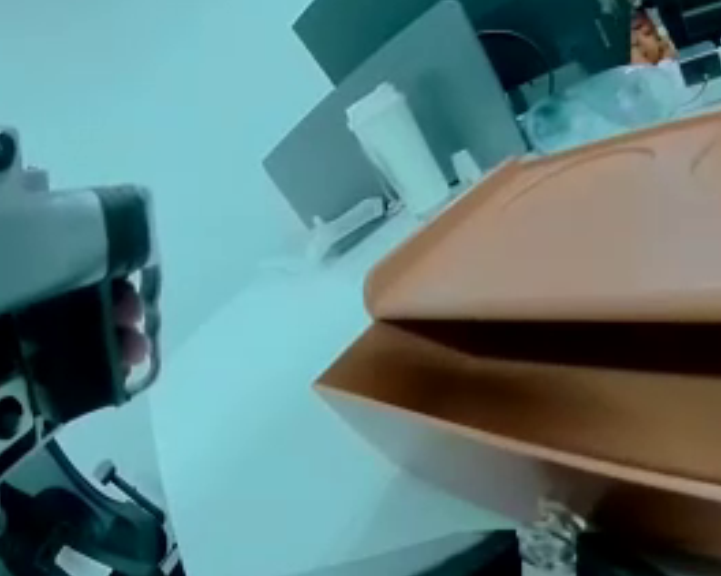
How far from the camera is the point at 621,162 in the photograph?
0.530 feet

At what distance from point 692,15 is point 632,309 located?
254 millimetres

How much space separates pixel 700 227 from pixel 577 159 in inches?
5.05

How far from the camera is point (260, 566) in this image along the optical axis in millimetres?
223

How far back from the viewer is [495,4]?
1.980ft

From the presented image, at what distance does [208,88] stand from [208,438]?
4.808 ft

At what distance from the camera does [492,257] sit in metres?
0.158

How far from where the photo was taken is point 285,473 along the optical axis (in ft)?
0.947

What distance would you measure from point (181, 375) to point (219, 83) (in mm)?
1163

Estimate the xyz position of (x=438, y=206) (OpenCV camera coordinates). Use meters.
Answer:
(0.111, -0.125, 0.625)

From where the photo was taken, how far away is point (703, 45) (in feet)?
1.096

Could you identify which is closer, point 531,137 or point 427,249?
point 427,249

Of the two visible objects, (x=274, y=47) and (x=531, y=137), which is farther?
(x=274, y=47)

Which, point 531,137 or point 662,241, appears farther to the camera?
point 531,137

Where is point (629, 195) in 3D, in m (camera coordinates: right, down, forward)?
(0.096, -0.038, 0.130)

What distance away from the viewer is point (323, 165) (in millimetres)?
957

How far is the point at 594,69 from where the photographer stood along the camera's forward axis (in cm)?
57.2

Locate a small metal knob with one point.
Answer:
(553, 525)
